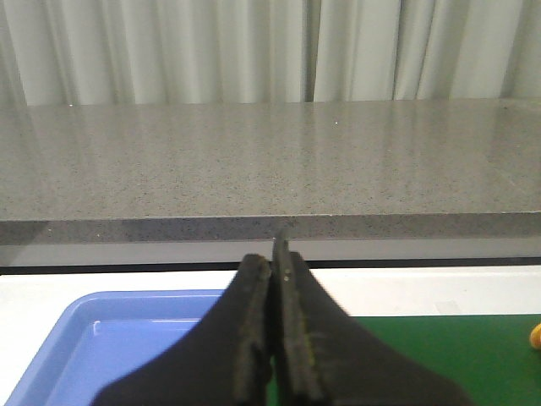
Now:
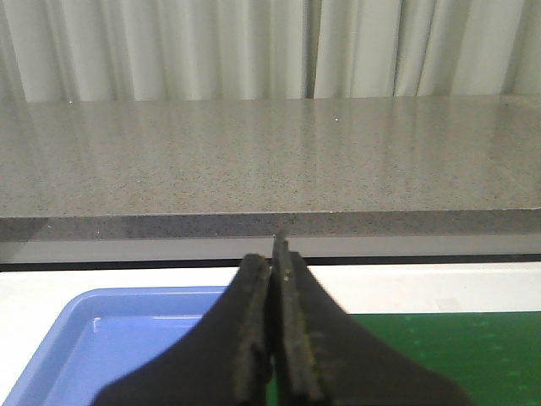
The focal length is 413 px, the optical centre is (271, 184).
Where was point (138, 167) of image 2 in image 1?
[138, 171]
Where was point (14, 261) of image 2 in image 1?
[14, 265]
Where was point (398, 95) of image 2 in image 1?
[398, 98]
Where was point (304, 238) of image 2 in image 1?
[304, 242]
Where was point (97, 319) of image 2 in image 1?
[97, 322]
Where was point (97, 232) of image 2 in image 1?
[97, 235]
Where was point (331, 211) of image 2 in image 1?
[331, 214]
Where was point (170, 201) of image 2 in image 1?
[170, 204]
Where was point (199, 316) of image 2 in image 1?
[199, 319]
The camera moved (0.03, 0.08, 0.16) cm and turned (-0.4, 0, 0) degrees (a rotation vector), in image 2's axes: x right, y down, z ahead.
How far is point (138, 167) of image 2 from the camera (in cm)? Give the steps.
Match in image 1: (138, 171)
Lens distortion: small
Without the rotation = (138, 171) rotated by (0.4, 0, 0) degrees = (138, 168)
Shift in y = 168 - 167 = 1 px, too small to triangulate
Depth ≈ 74.0 cm
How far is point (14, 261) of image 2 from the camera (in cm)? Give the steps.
Match in image 1: (14, 265)
Lens distortion: small
Without the rotation = (14, 265) rotated by (0.4, 0, 0) degrees = (14, 262)
Shift in y = 262 - 261 = 1 px, too small to triangulate
Depth ≈ 63.5 cm
